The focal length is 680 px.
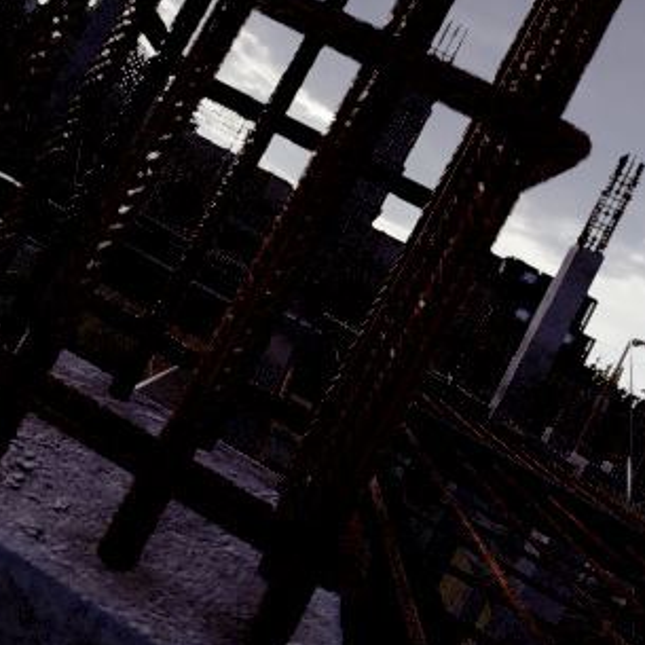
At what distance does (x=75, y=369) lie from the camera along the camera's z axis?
1060mm

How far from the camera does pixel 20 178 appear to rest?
10374 millimetres

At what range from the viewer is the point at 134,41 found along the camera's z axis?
0.73 m

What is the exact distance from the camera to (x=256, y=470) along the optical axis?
1.10 metres

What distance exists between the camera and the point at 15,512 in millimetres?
592

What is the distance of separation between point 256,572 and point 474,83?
21.2 inches

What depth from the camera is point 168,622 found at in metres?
0.58

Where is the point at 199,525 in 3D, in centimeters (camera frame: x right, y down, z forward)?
(-14, 22, 79)

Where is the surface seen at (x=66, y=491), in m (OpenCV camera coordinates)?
(-0.25, 0.16, 0.68)

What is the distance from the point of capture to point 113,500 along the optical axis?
72cm

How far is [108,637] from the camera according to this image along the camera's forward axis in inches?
21.1

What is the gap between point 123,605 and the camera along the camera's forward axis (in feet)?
1.85

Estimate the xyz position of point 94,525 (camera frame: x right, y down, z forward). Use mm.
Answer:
(-215, 183, 650)
